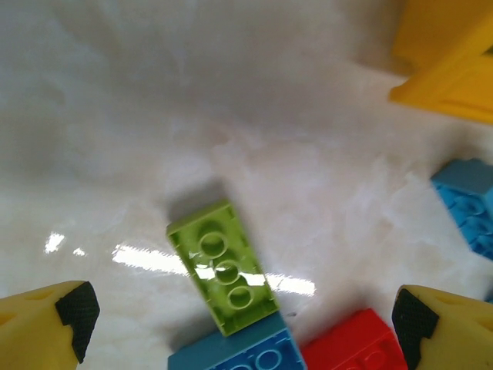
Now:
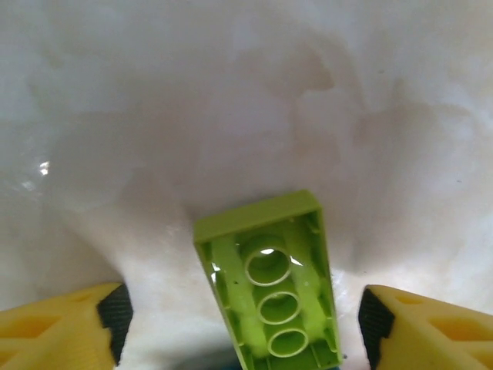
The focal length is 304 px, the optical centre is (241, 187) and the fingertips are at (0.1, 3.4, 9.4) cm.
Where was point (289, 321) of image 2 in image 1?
[236, 280]
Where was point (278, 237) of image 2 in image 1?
[214, 226]
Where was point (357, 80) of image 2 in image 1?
[241, 135]
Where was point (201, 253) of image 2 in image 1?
[173, 242]
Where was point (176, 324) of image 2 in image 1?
[170, 302]
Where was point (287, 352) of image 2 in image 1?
[243, 305]
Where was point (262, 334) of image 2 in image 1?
[224, 297]
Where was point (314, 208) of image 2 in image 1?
[228, 205]
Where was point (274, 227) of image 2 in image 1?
[210, 220]
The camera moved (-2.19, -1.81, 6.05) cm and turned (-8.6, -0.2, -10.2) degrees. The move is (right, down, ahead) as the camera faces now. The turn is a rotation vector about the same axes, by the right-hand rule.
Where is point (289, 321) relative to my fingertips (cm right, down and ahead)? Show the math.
In image 1: (236, 280)
Lens distortion: small
Without the rotation = (236, 280) rotated by (8.6, 0.2, 10.2) degrees = (225, 230)
Shift in y = 230 - 321 = -91 px
Pixels from centre = 230 - 187 = 43 px
Depth = (focal length * move down - pixels from centre * move ahead) / shift = (304 * (-1.81) - 43 * 6.05) / (-91) = (-550.24 - 260.15) / (-91) = -810.39 / (-91) = 8.9 cm
Right of the camera = (x - centre x) * depth / focal length = (289 - 241) * 8.9 / 304 = 1.4 cm
Down from the camera = (y - centre y) * depth / focal length = (321 - 187) * 8.9 / 304 = 3.9 cm
Offset = (right, down, depth) - fingertips = (1.4, 3.9, 8.9) - (0.1, 3.4, 9.4) = (1.3, 0.5, -0.5) cm
Between the fingers? yes
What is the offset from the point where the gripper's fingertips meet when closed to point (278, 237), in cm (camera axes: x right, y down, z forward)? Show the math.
In image 1: (214, 226)
Lens distortion: small
Without the rotation = (214, 226) rotated by (8.6, 0.2, 10.2) degrees = (213, 175)
Shift in x = 213 - 278 = -65 px
Pixels from centre = 213 - 241 = -28 px
Depth = (focal length * move right - pixels from centre * move ahead) / shift = (304 * (-2.19) - (-28) * 6.05) / (-65) = (-665.76 - (-169.4)) / (-65) = -496.36 / (-65) = 7.6 cm
Right of the camera = (x - centre x) * depth / focal length = (278 - 241) * 7.6 / 304 = 0.9 cm
Down from the camera = (y - centre y) * depth / focal length = (237 - 187) * 7.6 / 304 = 1.2 cm
Offset = (right, down, depth) - fingertips = (0.9, 1.2, 7.6) - (0.1, 3.4, 9.4) = (0.8, -2.2, -1.8) cm
Between the fingers? no
